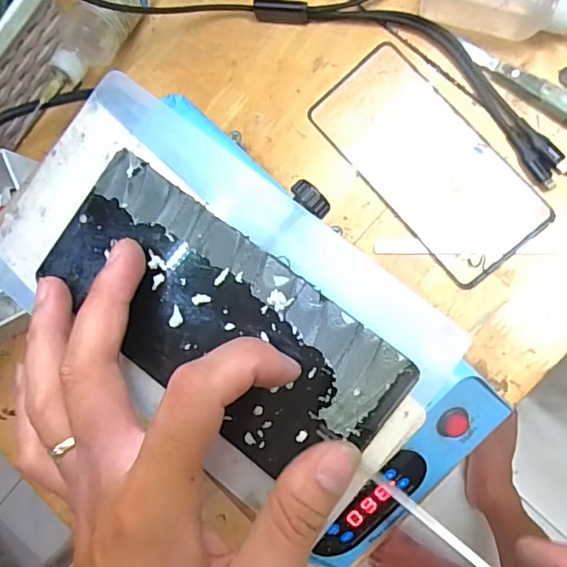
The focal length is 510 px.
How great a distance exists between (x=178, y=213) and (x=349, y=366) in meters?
0.092

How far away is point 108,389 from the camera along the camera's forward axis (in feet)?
0.605

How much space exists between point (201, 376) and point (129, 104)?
4.78 inches

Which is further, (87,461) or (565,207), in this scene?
(565,207)

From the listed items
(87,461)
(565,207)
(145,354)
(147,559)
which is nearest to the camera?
(147,559)

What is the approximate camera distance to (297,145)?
338 mm

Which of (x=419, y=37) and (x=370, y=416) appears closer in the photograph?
(x=370, y=416)

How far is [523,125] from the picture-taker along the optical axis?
310 mm

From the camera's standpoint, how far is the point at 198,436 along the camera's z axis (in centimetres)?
16.8

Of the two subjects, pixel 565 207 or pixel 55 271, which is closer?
pixel 55 271

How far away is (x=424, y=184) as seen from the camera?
32.5 cm

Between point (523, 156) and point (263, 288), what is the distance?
0.202 m

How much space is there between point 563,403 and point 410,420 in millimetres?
920

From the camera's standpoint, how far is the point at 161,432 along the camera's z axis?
16.7 cm

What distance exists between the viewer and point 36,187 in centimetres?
22.2

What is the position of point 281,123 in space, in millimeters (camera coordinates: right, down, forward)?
(-1, -106, 340)

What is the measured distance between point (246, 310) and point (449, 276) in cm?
16.8

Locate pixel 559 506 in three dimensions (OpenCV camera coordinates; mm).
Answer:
(515, 416, 956)

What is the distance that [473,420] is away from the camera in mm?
267

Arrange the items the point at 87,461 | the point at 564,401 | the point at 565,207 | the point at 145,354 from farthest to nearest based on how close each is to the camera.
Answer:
the point at 564,401 → the point at 565,207 → the point at 145,354 → the point at 87,461

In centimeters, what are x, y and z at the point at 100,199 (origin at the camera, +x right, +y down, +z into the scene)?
(-7.7, -3.5, 21.5)

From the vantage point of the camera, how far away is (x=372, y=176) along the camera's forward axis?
12.96 inches

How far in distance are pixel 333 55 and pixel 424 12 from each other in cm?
6.0
